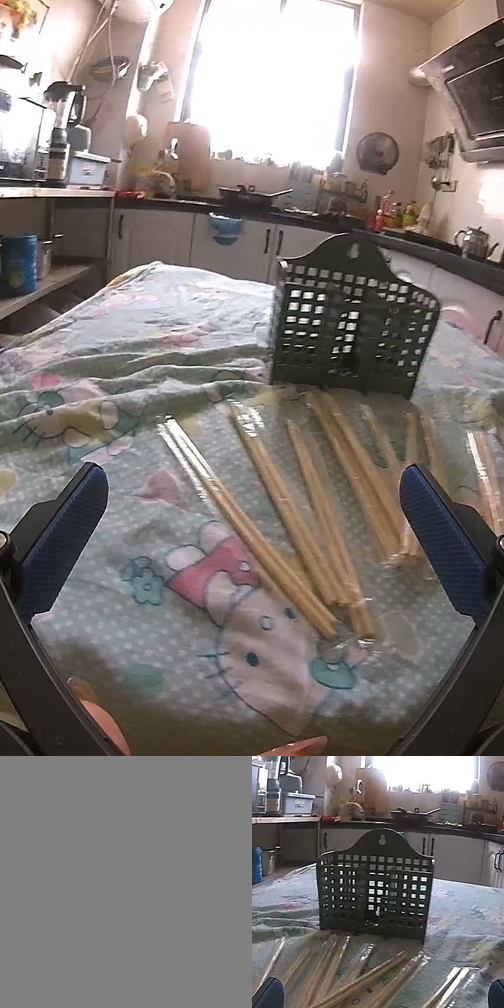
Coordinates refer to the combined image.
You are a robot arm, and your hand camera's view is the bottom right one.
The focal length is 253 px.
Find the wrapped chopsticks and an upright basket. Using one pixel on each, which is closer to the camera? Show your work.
Wrapped chopsticks: pixel (347, 990), depth ≈ 25.5 cm
Upright basket: pixel (374, 892), depth ≈ 37.2 cm
Comparison: 25.5 < 37.2
Closer to the camera: wrapped chopsticks
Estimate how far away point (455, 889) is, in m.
0.708
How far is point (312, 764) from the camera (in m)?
1.910
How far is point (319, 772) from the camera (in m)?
1.938
